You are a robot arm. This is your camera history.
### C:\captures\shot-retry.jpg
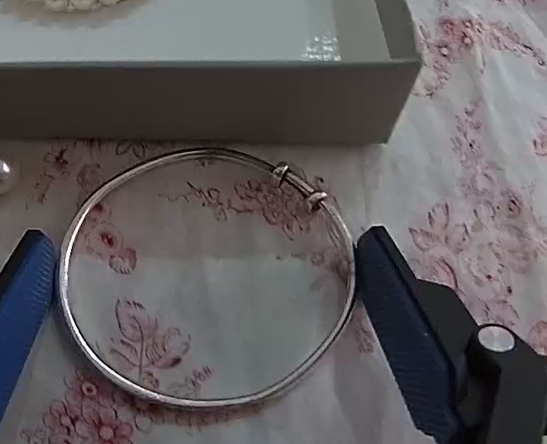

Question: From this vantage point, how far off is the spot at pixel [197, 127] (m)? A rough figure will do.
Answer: 0.13

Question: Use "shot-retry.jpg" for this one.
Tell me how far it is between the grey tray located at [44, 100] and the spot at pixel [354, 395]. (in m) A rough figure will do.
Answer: 0.10

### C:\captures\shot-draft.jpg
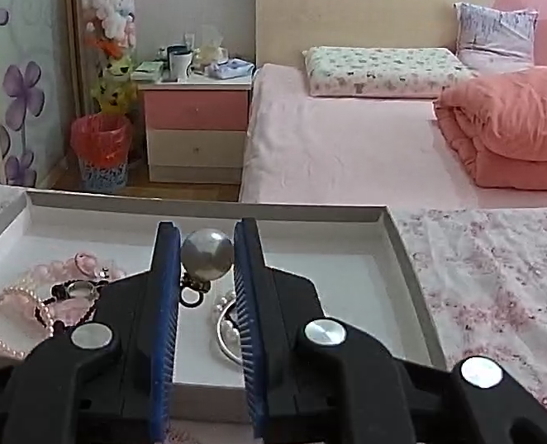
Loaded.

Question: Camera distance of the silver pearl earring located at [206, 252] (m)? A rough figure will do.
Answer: 0.12

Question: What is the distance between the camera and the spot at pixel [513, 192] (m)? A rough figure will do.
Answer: 1.20

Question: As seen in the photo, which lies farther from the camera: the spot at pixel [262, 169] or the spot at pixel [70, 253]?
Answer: spot at pixel [262, 169]

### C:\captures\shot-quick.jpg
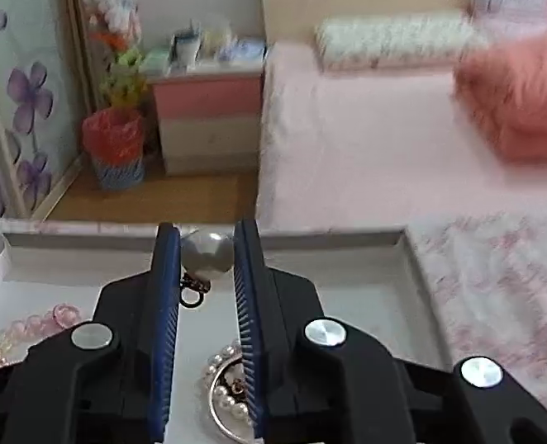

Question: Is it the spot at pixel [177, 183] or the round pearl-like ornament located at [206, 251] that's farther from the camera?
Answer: spot at pixel [177, 183]

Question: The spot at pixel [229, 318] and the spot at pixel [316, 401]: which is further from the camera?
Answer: spot at pixel [229, 318]

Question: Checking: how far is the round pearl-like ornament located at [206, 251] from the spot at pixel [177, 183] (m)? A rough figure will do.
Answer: 2.03

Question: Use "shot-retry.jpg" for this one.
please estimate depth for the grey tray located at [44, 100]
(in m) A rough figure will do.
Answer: 0.11

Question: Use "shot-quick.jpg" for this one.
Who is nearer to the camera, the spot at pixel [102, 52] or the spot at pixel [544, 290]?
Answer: spot at pixel [544, 290]

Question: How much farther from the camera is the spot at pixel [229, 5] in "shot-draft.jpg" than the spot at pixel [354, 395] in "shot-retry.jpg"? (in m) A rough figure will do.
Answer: 2.06

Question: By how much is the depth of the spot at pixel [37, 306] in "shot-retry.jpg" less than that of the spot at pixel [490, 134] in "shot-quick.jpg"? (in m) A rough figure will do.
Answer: 1.15

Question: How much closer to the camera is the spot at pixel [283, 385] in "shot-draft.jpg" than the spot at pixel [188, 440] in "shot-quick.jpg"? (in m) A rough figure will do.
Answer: 0.19

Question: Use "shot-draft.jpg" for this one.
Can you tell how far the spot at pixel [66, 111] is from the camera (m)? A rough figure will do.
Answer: 2.23

